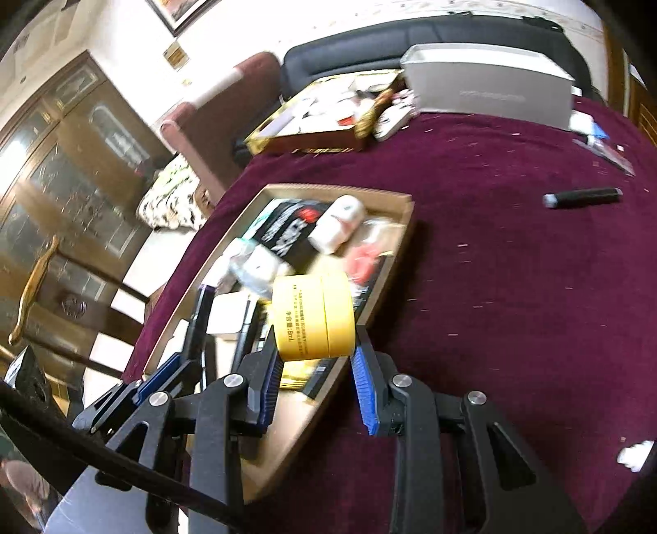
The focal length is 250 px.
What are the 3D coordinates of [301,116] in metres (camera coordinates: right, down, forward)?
(-0.029, -0.308, 0.438)

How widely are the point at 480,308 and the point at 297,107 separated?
497 mm

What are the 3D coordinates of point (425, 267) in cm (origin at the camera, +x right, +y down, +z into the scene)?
(9.8, -0.3, 21.3)

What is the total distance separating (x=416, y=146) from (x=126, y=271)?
3.187 metres

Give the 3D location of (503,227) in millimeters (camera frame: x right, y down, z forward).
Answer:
(183, -42, 195)

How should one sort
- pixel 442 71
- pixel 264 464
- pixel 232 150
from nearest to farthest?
pixel 264 464 < pixel 442 71 < pixel 232 150

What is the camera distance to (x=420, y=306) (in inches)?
7.77

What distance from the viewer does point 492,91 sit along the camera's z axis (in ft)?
0.767

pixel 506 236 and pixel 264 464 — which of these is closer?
pixel 264 464

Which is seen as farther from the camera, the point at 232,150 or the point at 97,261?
the point at 97,261

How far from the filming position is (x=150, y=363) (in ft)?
0.811

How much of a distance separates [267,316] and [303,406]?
3.49 inches

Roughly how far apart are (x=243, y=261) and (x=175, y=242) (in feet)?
7.351

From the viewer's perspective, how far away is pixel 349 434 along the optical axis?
164 mm

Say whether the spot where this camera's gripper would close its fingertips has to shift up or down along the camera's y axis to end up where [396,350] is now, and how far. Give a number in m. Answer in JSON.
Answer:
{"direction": "down", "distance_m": 0.027}

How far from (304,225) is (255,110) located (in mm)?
1428

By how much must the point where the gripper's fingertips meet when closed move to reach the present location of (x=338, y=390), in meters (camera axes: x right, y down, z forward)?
(0.018, 0.060, 0.058)

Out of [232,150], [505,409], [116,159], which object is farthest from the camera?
[116,159]

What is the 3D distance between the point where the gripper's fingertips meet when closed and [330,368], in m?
0.059

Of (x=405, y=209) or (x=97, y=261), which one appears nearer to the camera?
(x=405, y=209)

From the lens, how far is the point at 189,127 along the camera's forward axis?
1.005m

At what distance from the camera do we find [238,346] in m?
0.217

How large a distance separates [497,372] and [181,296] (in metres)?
0.380

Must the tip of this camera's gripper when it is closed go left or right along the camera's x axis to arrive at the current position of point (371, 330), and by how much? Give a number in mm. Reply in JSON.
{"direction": "right", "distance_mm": 46}

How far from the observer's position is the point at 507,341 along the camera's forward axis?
14.9cm

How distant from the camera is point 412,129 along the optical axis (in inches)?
12.87

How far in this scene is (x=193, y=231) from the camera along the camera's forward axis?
6.624 ft
